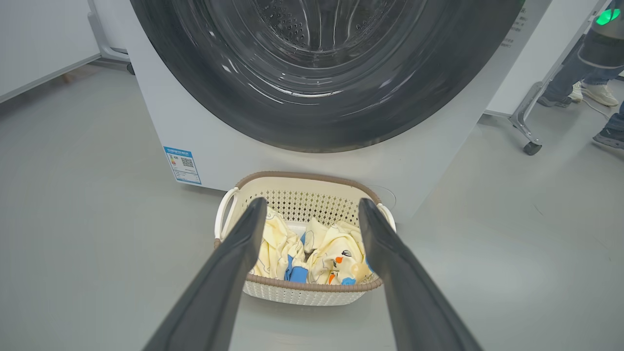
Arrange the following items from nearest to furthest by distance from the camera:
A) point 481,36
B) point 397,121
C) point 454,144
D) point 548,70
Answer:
point 481,36 → point 397,121 → point 454,144 → point 548,70

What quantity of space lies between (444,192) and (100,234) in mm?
886

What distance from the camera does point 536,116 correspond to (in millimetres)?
1195

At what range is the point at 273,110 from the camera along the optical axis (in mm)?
382

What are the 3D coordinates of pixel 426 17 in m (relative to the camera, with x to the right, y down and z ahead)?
(0.140, -0.186, 0.282)

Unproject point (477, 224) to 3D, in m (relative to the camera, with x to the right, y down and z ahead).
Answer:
(0.453, 0.146, 0.639)

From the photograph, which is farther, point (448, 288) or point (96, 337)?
point (448, 288)

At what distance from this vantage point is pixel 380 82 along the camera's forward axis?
1.104 feet

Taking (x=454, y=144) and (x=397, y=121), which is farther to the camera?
(x=454, y=144)

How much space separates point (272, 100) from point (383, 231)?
335 mm

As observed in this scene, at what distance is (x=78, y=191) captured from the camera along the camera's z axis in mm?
568

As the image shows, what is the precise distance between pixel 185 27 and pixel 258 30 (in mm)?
101

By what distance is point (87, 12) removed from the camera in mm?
908

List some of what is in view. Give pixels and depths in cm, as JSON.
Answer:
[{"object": "washing machine door", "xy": [273, 122], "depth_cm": 39.0}, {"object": "clothes", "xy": [336, 253], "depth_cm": 40.5}, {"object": "blue label sticker", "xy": [183, 165], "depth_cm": 54.5}, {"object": "wheeled metal leg", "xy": [534, 143], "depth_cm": 90.9}, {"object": "basket", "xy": [306, 293], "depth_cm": 35.1}]

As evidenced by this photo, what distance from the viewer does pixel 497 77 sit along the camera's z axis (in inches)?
12.80

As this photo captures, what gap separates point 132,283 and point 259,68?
455 millimetres

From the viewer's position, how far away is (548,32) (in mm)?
802

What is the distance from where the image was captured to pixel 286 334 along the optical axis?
40.8cm
